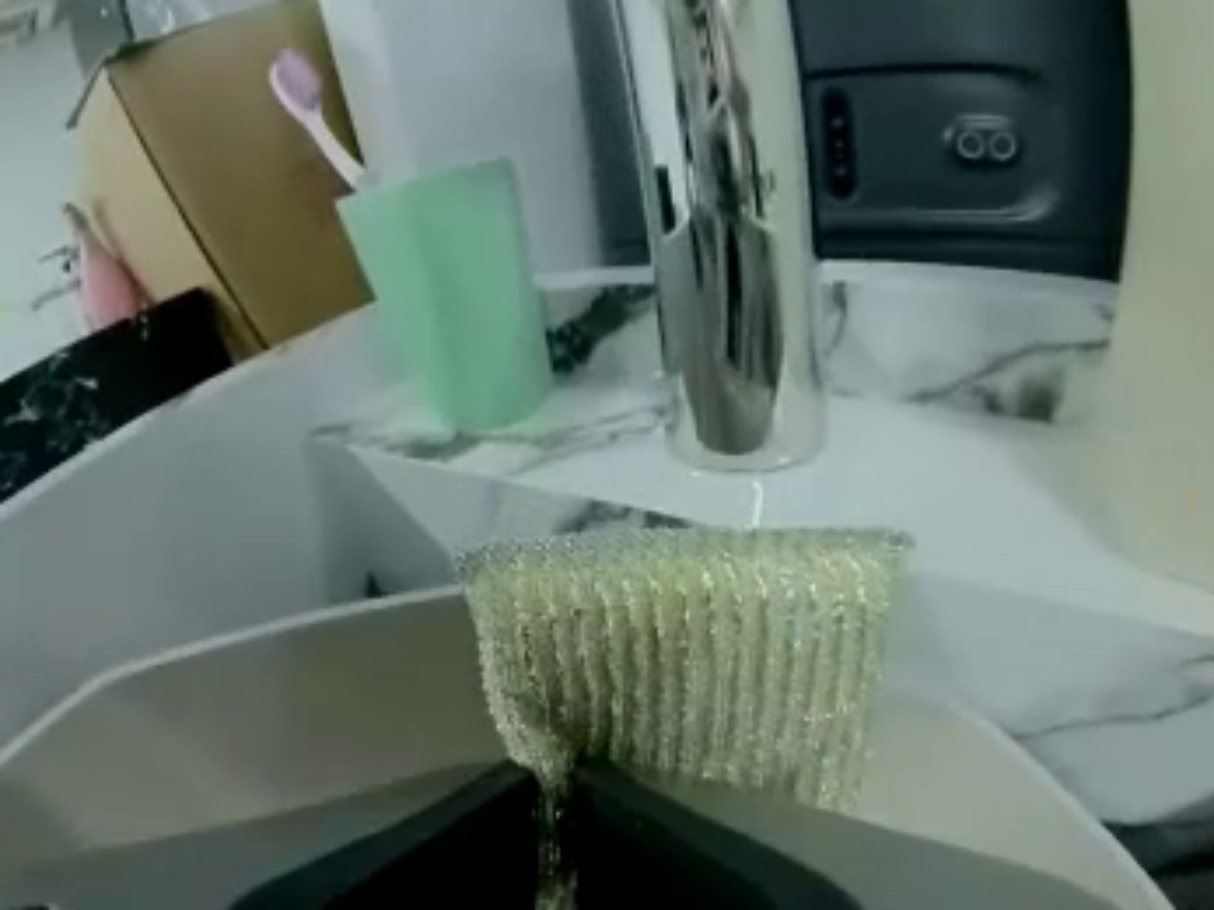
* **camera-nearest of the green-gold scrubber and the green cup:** The green-gold scrubber.
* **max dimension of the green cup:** 3.6 inches.
